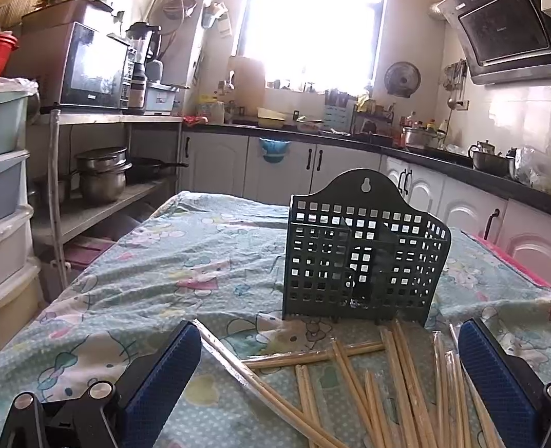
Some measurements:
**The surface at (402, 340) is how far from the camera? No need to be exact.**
Roughly 11 in.

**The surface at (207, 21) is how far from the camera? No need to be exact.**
Roughly 78 in.

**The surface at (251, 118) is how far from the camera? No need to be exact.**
Roughly 89 in.

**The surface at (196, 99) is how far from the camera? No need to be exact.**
Roughly 88 in.

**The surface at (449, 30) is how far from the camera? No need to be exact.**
Roughly 78 in.

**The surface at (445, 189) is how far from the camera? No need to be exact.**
Roughly 42 in.

